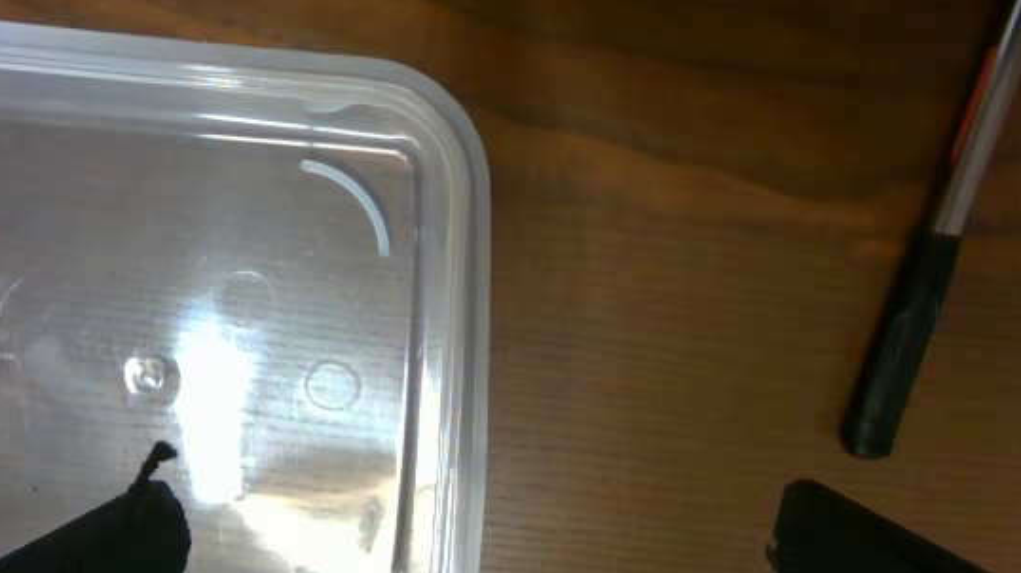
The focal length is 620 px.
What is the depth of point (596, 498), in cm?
22.7
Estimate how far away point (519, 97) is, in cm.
19.2
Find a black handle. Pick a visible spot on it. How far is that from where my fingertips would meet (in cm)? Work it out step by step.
Where the fingertips would meet: at (473, 532), depth ≈ 9.5 cm
Black handle: at (917, 296), depth ≈ 20.7 cm
Ahead = object depth − fingertip depth = 20.7 − 9.5 = 11.2 cm
Right of the fingertips ≈ 15.1 cm
Down from the fingertips ≈ -3.8 cm
Distance = √(ahead² + right² + down²) = √(11.2² + 15.1² + (-3.8)²) = 19.2 cm
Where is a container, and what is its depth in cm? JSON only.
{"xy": [183, 215], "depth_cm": 19.3}
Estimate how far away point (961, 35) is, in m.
0.20
